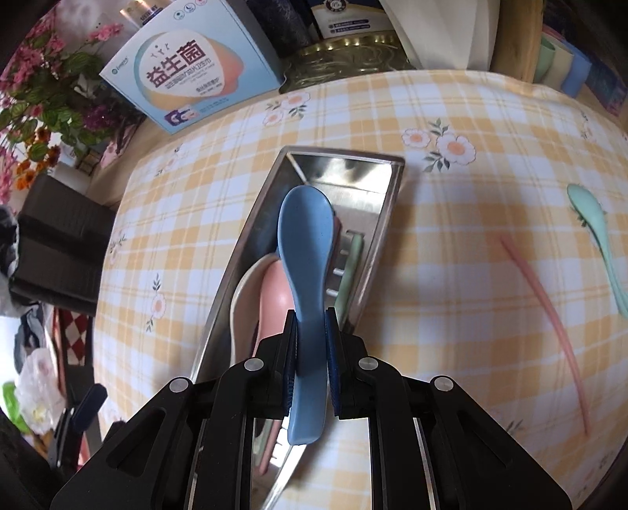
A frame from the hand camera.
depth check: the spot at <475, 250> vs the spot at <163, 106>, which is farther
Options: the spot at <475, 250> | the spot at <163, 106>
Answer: the spot at <163, 106>
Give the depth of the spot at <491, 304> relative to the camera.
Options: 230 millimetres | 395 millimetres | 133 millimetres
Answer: 133 millimetres
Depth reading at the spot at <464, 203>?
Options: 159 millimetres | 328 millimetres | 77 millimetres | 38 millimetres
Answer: 159 millimetres
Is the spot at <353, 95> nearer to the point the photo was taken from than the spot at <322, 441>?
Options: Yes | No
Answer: No
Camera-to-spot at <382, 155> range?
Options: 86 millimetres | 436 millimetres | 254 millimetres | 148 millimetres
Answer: 148 millimetres
